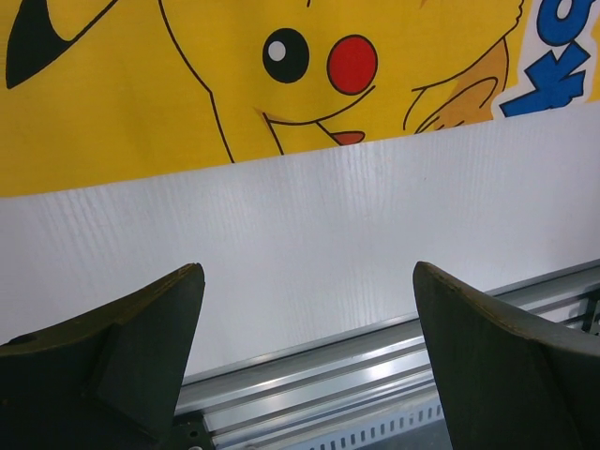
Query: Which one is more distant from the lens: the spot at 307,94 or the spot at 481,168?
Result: That would be the spot at 481,168.
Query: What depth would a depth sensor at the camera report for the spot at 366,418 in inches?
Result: Roughly 14.1 in from the viewpoint.
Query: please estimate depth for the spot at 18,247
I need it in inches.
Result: Estimated at 8.6 in.
